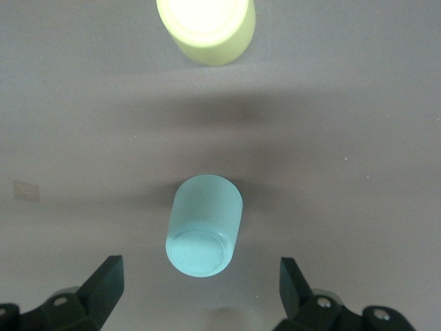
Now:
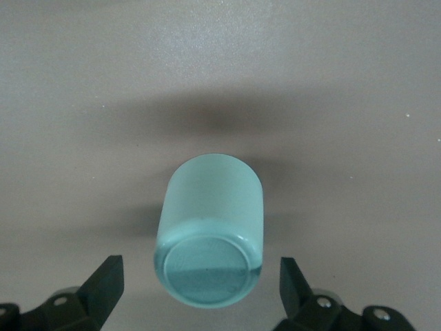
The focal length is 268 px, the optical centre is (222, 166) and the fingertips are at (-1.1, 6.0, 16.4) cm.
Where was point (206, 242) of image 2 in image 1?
[199, 235]
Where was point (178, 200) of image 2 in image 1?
[182, 207]
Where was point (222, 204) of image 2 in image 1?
[212, 212]
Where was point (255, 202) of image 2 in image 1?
[234, 212]
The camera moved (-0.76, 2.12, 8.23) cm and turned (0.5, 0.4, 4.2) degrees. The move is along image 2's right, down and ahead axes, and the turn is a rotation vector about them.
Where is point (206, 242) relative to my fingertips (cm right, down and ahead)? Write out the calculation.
Match in image 1: (199, 235)
Lens distortion: small
With the camera's turn undone = (199, 235) rotated by (-0.5, -0.4, -4.2) degrees = (202, 239)
Parallax in x = 202 - 206 = -4 px, too small to triangulate
Estimated depth ~ 12.8 cm
Right of the camera = (x - centre x) * depth / focal length = (206 - 222) * 12.8 / 268 = -0.8 cm
Down from the camera = (y - centre y) * depth / focal length = (242 - 166) * 12.8 / 268 = 3.6 cm
Offset = (right, down, depth) - fingertips = (-0.8, 3.6, 12.8) - (-1.1, 6.0, 16.4) = (0.3, -2.4, -3.6) cm
Would the fingertips close on that exact spot? no
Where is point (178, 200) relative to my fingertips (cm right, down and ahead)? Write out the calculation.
Match in image 1: (182, 207)
Lens distortion: small
With the camera's turn undone = (182, 207) rotated by (-0.5, -0.4, -4.2) degrees = (183, 212)
Parallax in y = 212 - 200 = 12 px
Pixels from centre = 212 - 166 = 46 px
Depth = (focal length * move down - pixels from centre * move ahead) / parallax = (268 * 2.12 - 46 * 8.23) / 12 = (568.16 - 378.58) / 12 = 189.58 / 12 = 15.8 cm
Right of the camera = (x - centre x) * depth / focal length = (178 - 222) * 15.8 / 268 = -2.6 cm
Down from the camera = (y - centre y) * depth / focal length = (200 - 166) * 15.8 / 268 = 2.0 cm
Offset = (right, down, depth) - fingertips = (-2.6, 2.0, 15.8) - (-1.1, 6.0, 16.4) = (-1.5, -4.0, -0.6) cm
Would the fingertips close on that exact spot? no
